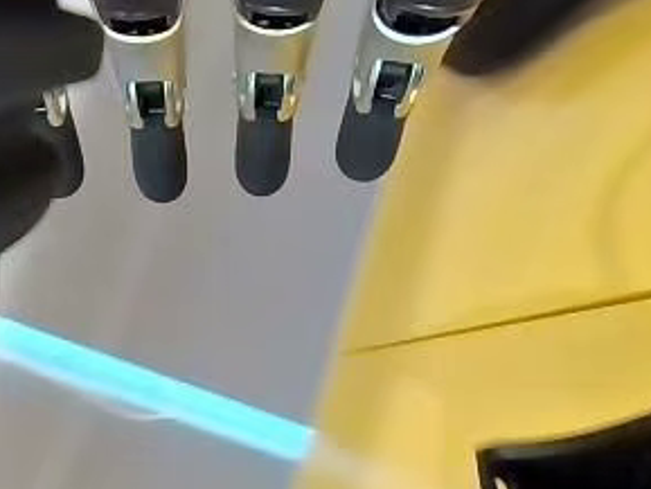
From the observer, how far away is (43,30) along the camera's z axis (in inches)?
2.24

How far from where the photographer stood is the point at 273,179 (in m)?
0.193

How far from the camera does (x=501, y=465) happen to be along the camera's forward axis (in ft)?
0.567

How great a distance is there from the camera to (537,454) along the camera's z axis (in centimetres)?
17.0
